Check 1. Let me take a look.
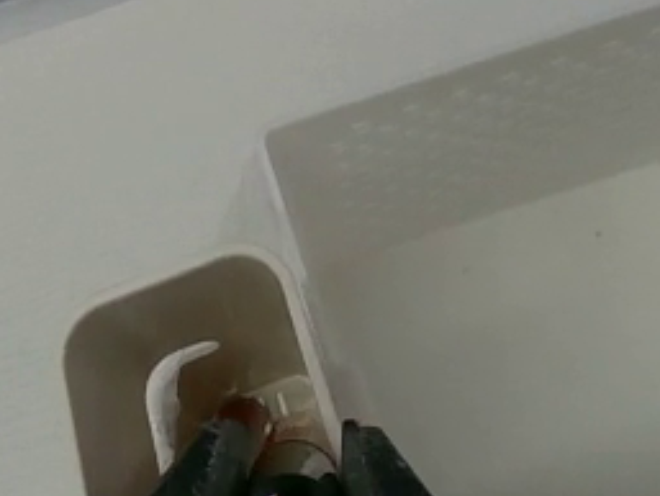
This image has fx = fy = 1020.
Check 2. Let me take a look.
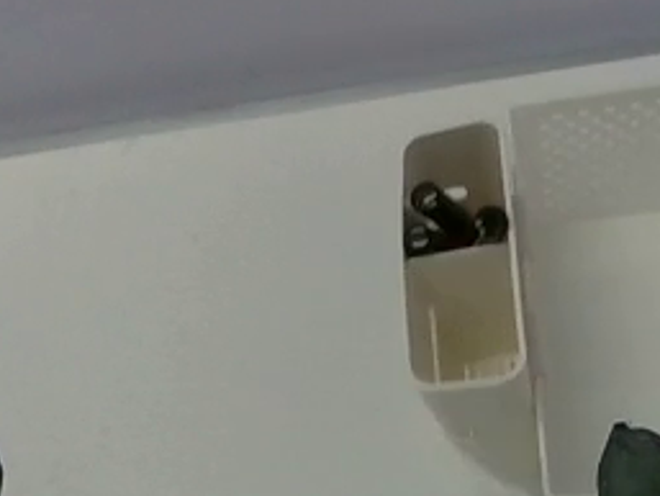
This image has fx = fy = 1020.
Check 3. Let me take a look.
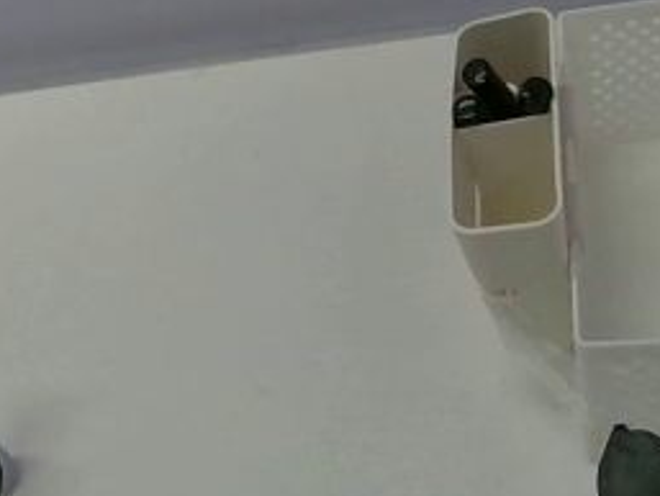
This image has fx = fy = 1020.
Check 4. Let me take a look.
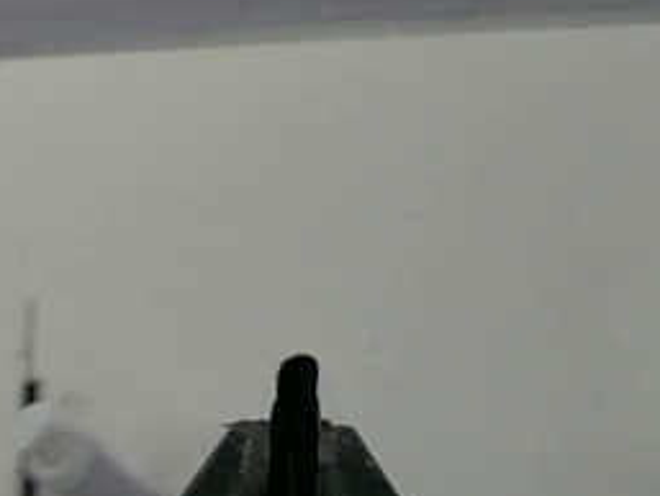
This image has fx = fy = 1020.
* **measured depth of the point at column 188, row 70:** 658 mm
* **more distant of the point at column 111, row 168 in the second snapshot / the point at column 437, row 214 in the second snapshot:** the point at column 111, row 168 in the second snapshot
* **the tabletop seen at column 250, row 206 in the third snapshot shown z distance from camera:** 618 mm
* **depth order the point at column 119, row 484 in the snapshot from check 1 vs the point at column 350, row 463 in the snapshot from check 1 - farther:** the point at column 119, row 484 in the snapshot from check 1
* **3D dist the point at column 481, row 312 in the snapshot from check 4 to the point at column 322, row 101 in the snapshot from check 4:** 179 mm
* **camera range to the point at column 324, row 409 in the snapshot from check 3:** 516 mm
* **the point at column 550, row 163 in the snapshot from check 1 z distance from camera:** 288 mm
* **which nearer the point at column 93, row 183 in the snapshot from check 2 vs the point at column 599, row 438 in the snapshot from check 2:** the point at column 599, row 438 in the snapshot from check 2
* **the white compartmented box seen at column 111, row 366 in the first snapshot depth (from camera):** 184 mm
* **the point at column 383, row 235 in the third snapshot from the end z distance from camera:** 579 mm
